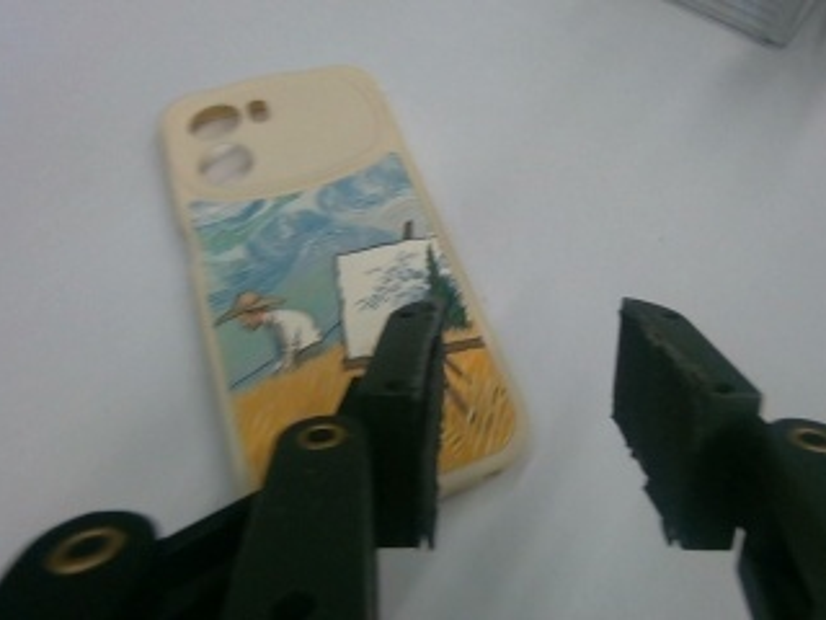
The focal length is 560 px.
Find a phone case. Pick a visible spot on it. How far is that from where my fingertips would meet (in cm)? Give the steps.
Where the fingertips would meet: at (530, 347), depth ≈ 11.4 cm
Phone case: at (316, 238), depth ≈ 18.3 cm
Ahead = object depth - fingertip depth = 18.3 - 11.4 = 6.9 cm
Right of the fingertips ≈ -6.4 cm
Down from the fingertips ≈ -3.1 cm
Total distance = √(ahead² + right² + down²) = √(6.9² + (-6.4)² + (-3.1)²) = 9.9 cm
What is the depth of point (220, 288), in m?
0.172
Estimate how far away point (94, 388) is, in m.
0.165
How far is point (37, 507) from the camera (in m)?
0.149
